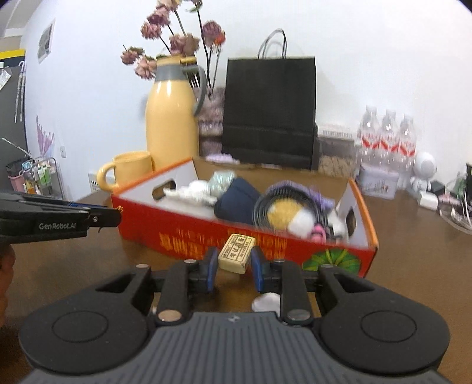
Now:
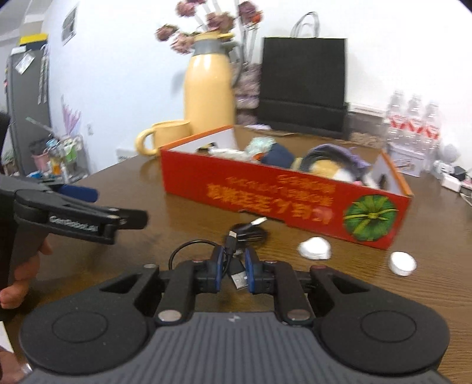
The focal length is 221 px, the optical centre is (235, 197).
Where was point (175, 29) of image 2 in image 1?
[140, 52]
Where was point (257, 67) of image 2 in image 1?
[221, 91]
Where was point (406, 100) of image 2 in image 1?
[379, 117]
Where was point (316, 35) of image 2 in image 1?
[284, 54]
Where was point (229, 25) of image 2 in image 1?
[192, 47]
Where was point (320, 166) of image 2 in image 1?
[279, 208]
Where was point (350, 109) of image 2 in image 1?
[318, 133]
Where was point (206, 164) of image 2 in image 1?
[156, 215]
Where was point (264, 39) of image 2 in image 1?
[228, 61]
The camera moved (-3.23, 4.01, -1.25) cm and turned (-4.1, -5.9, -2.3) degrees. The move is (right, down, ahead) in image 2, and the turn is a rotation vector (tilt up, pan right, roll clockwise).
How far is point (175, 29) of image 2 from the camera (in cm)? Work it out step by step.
In image 1: (140, 52)
Lens distortion: too large to triangulate
Estimated depth ≈ 56.9 cm
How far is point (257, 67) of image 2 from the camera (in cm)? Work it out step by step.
In image 1: (221, 91)
Lens distortion: too large to triangulate
Estimated depth ≈ 57.1 cm
